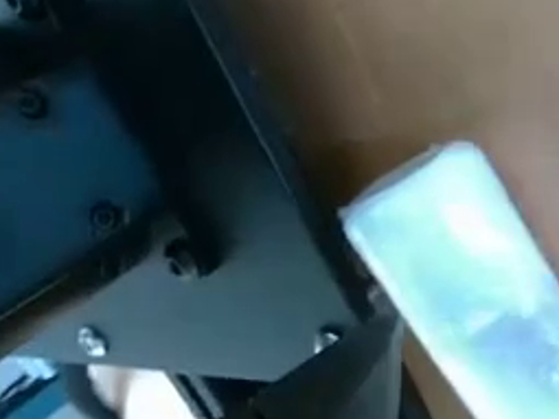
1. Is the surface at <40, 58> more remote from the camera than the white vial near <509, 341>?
Yep.
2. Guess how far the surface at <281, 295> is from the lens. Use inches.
Approx. 5.7in.
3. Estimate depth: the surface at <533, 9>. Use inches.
Approx. 4.0in.
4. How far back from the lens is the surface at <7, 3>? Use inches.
Approx. 5.8in.
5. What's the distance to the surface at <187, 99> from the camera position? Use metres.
Approx. 0.133m.
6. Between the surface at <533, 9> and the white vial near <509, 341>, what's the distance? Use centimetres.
Approx. 5.5cm.
